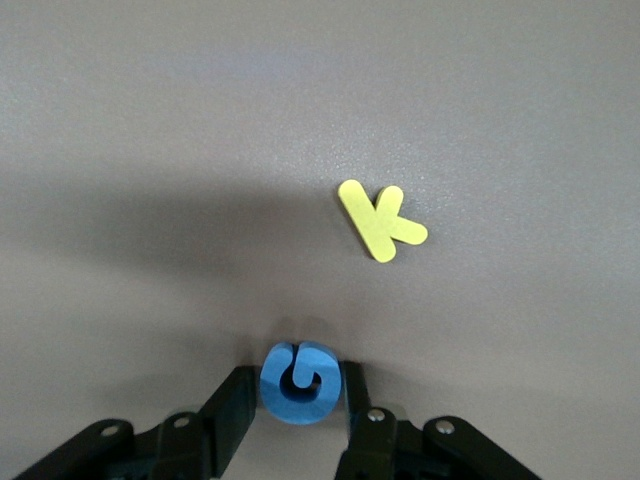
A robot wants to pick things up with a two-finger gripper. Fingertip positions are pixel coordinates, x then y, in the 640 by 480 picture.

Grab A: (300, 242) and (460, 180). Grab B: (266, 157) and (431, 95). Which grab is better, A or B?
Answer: A

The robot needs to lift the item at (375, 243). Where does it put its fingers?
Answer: [[329, 243], [427, 183]]

